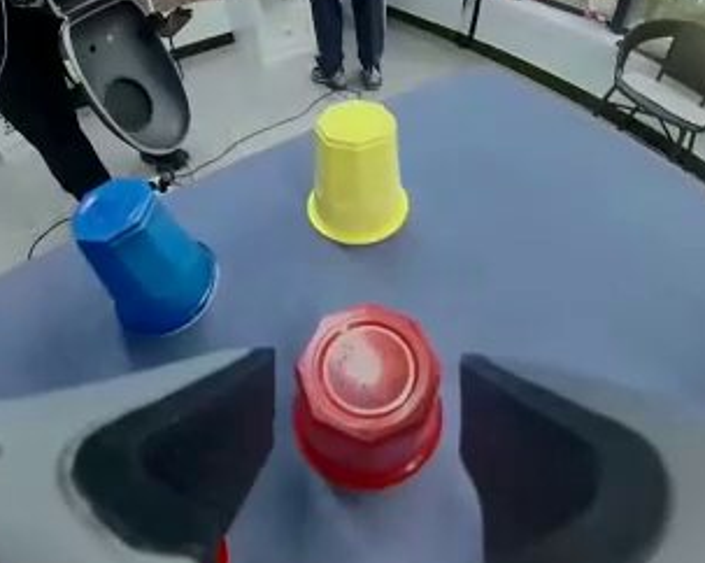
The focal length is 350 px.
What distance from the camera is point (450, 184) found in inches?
10.72

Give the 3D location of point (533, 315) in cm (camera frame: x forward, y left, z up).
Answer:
(21.1, -11.3, -2.5)

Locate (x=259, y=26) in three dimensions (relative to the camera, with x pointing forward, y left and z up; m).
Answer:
(1.651, 0.567, 1.448)

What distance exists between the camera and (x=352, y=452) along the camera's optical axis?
4.88 inches

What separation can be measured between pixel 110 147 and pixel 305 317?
1.937m

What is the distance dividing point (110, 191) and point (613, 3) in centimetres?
233.2

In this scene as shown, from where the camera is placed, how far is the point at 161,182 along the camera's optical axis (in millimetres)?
1350

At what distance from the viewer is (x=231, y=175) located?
28.7cm

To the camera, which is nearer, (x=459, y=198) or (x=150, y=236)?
(x=150, y=236)

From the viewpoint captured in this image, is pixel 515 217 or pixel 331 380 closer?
pixel 331 380

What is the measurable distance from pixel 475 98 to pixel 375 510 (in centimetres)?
38.0

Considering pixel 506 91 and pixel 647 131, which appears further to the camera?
pixel 647 131

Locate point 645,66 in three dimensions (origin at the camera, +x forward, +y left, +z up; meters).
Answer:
(1.129, -1.392, 0.916)

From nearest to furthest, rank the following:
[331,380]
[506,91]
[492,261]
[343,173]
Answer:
[331,380]
[343,173]
[492,261]
[506,91]

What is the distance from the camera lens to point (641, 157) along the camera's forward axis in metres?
0.281

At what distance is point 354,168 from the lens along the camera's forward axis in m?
0.199

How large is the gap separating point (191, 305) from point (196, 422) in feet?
0.527

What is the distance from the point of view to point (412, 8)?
206.1 cm

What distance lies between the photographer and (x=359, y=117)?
19.7cm

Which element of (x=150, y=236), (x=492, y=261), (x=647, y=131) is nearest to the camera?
(x=150, y=236)

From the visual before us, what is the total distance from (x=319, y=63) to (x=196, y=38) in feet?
3.792

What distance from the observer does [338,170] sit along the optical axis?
0.665 feet

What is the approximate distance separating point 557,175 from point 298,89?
1.801 m
